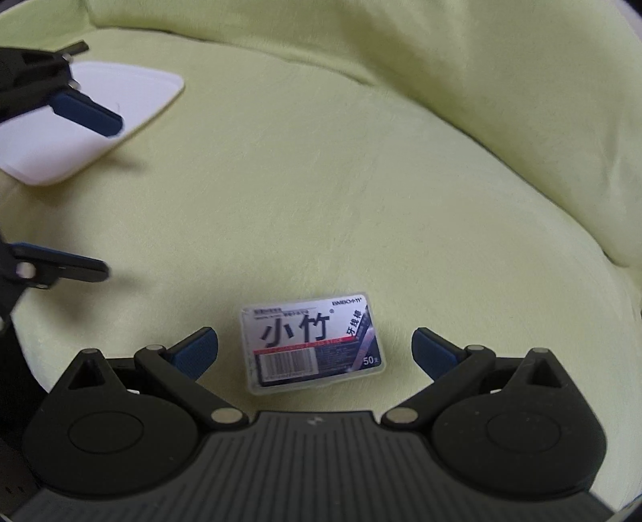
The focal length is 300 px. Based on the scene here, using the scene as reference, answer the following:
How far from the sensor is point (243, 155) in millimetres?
287

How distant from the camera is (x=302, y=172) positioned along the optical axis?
0.295 meters

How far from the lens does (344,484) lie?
3.8 cm

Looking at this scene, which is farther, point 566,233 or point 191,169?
point 566,233

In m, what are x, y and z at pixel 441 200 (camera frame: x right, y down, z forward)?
(0.153, -0.064, 0.331)

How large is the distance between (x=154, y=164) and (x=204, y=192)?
6.5 cm

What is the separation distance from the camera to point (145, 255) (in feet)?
0.672

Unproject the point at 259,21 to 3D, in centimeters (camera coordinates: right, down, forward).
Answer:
(-9.6, -40.7, 40.0)

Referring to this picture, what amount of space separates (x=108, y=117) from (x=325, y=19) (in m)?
0.416

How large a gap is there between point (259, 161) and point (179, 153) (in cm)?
8.4

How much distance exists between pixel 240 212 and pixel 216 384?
142mm

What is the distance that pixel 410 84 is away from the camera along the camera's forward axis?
1.513 feet

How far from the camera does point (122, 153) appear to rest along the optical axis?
24.5 cm

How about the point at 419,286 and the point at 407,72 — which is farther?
the point at 407,72

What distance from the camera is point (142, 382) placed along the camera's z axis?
0.075 meters

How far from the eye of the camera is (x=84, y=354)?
71 mm

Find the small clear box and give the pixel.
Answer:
[311, 345]

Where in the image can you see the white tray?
(60, 147)

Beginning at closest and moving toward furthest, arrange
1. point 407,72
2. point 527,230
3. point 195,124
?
point 195,124 → point 527,230 → point 407,72
